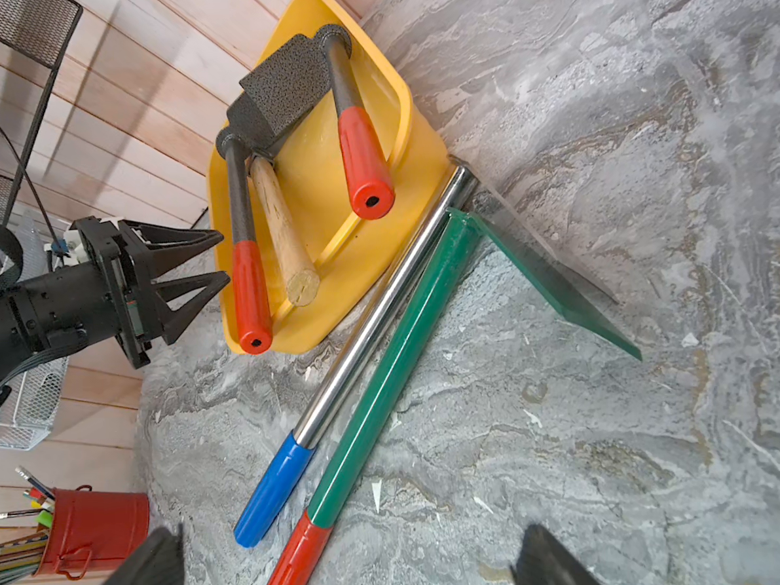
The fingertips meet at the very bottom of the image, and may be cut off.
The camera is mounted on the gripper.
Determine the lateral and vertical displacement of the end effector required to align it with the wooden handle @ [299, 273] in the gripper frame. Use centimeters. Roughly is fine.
4 left / 3 down
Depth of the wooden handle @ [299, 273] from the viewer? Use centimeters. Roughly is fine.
30
